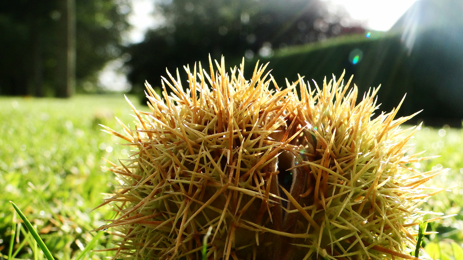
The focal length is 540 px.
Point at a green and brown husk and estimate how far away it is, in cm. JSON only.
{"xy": [264, 199], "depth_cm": 11.2}
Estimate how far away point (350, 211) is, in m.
0.116
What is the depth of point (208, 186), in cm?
11.7
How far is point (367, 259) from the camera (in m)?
0.124
